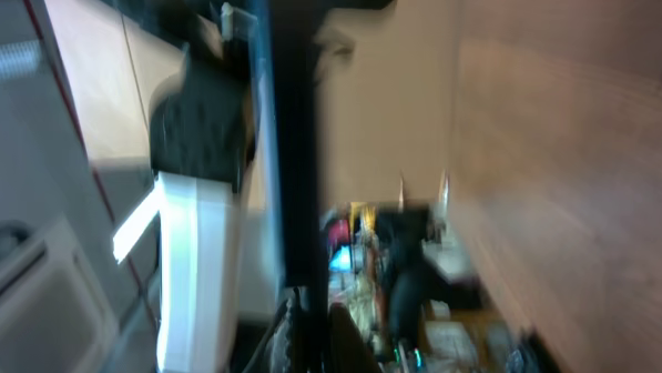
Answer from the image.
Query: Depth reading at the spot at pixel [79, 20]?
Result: 27.3 in
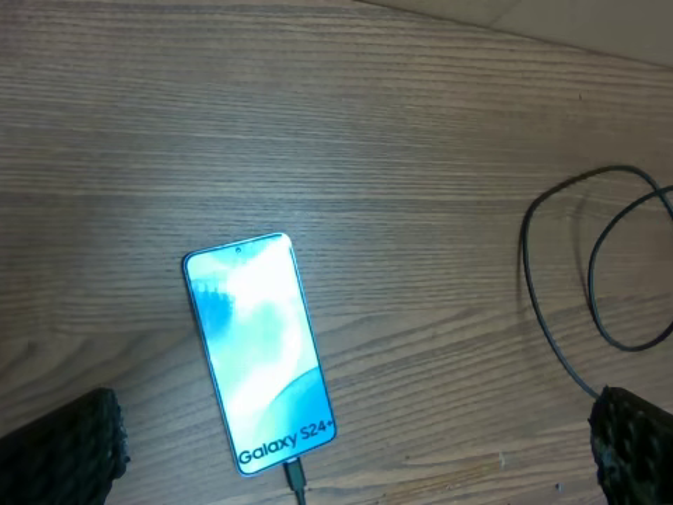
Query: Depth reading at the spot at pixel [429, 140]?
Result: 15.2 in
